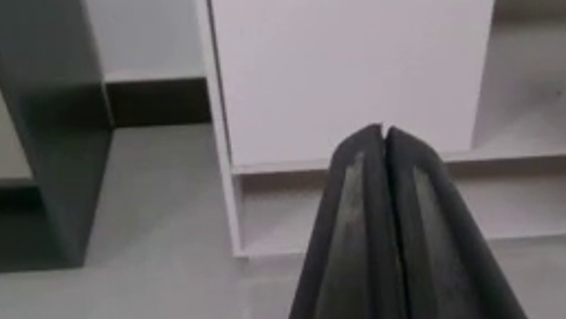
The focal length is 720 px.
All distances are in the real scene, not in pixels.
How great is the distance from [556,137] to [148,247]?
0.480 meters

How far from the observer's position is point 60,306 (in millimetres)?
799

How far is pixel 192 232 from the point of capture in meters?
0.875

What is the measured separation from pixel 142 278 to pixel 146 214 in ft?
0.339

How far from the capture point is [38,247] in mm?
833

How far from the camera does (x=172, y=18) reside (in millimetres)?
941

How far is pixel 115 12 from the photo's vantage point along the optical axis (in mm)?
930

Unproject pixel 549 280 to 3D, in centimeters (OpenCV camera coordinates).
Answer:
(30.1, 13.7, 78.8)

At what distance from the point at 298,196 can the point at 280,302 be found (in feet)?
0.477

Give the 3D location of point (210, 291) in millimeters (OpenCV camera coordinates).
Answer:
(-80, 148, 803)

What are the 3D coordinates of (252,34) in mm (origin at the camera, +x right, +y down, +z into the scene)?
(-26, -109, 632)

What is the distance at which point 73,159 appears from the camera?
33.08 inches

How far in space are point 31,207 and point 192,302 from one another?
23.8cm

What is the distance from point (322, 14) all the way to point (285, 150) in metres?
0.155

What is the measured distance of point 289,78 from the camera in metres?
0.665

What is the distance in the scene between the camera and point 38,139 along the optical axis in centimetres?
73.0

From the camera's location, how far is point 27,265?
826 millimetres
